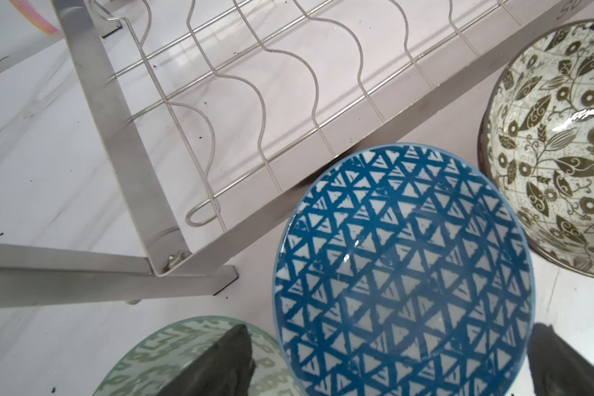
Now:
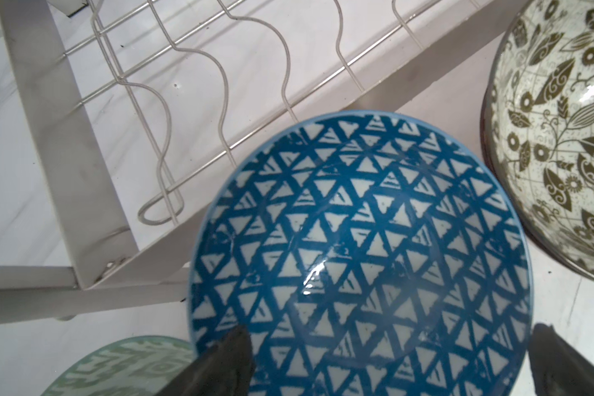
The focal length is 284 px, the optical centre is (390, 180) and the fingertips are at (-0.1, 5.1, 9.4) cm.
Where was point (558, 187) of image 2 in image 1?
[538, 197]
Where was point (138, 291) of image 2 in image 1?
[189, 281]
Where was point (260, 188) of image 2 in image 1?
[330, 195]
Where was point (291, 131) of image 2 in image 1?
[353, 156]
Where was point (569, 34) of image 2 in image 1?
[546, 77]
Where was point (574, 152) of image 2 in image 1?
[551, 169]
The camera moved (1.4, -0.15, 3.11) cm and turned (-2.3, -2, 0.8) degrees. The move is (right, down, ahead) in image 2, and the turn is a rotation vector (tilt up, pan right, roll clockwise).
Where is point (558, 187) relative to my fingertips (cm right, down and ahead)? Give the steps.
Match in image 1: (538, 197)
Lens distortion: small
Without the rotation = (538, 197) rotated by (2.3, 2, -0.8) degrees = (551, 184)
Parallax in x = 551 - 558 = -7 px, too small to triangulate
Estimated depth ~ 14.1 cm
Right of the camera = (x - centre x) * depth / focal length = (558 - 390) * 14.1 / 284 = 8.3 cm
Down from the camera = (y - centre y) * depth / focal length = (187 - 180) * 14.1 / 284 = 0.3 cm
Offset = (right, down, depth) - fingertips = (8.3, 0.3, 14.1) - (-0.1, 5.1, 9.4) = (8.4, -4.8, 4.7) cm
Between the fingers? no
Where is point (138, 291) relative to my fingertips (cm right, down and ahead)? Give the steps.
Match in image 1: (189, 281)
Lens distortion: small
Without the rotation = (189, 281) rotated by (2.3, 2, -0.8) degrees = (207, 269)
Parallax in x = 207 - 138 = 69 px
Pixels from centre = 207 - 390 = -183 px
Depth = (focal length * move right - pixels from centre * move ahead) / parallax = (284 * 1.4 - (-183) * 3.11) / 69 = (397.6 - (-569.13)) / 69 = 966.73 / 69 = 14.0 cm
Right of the camera ~ -12.4 cm
Down from the camera ~ 5.1 cm
Offset = (right, down, depth) - fingertips = (-12.4, 5.1, 14.0) - (-0.1, 5.1, 9.4) = (-12.3, 0.0, 4.6) cm
Between the fingers? no
